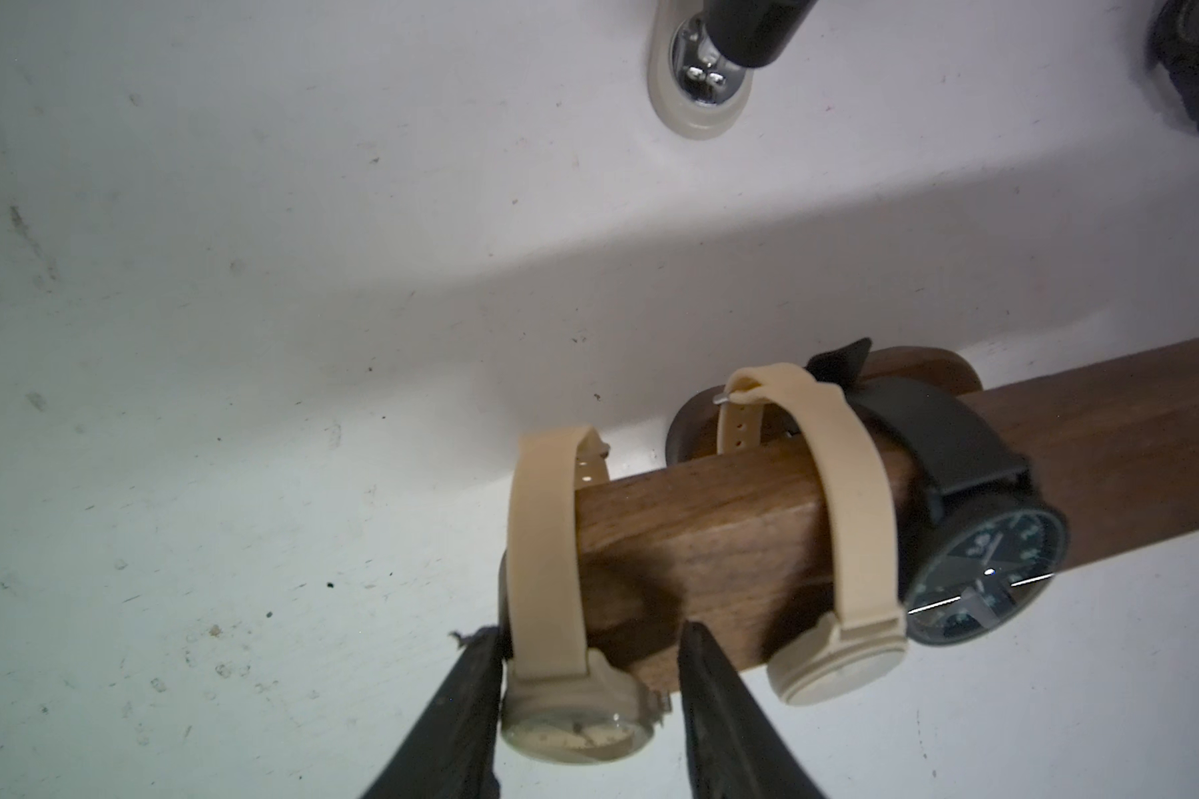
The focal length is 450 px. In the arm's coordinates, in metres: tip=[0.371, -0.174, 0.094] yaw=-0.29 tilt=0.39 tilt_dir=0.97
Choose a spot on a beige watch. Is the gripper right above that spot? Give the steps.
Beige watch: pixel (572, 726)
Where the gripper would land: (596, 647)
Gap right in the image ≈ -0.007 m
Gap up in the image ≈ -0.006 m
Image right, in the arm's axes = (cos(yaw), sin(yaw)) = (cos(-0.29), sin(-0.29)) = (0.958, -0.286)
Image up, in the arm's axes = (-sin(yaw), cos(yaw)) = (0.286, 0.958)
Move = gap right · image right + gap up · image up = -0.007 · (0.958, -0.286) + (-0.006) · (0.286, 0.958) = (-0.008, -0.004) m
Goal = tip + move = (0.371, -0.174) + (-0.008, -0.004) = (0.363, -0.178) m
Distance to move = √((-0.008)² + (-0.004)²) = 0.009 m
Lined up (within 0.02 m)? 0.009 < 0.02, so yes
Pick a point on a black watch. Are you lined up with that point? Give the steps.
Black watch: pixel (982, 566)
Where the gripper would land: (596, 647)
Gap right in the image ≈ 0.082 m
Gap up in the image ≈ 0.016 m
Image right, in the arm's axes = (cos(yaw), sin(yaw)) = (cos(-0.29), sin(-0.29)) = (0.958, -0.286)
Image up, in the arm's axes = (-sin(yaw), cos(yaw)) = (0.286, 0.958)
Move = gap right · image right + gap up · image up = 0.082 · (0.958, -0.286) + 0.016 · (0.286, 0.958) = (0.083, -0.008) m
Goal = tip + move = (0.371, -0.174) + (0.083, -0.008) = (0.454, -0.182) m
Distance to move = √(0.083² + (-0.008)²) = 0.083 m
Lined up (within 0.02 m)? 0.083 ≥ 0.02, so no
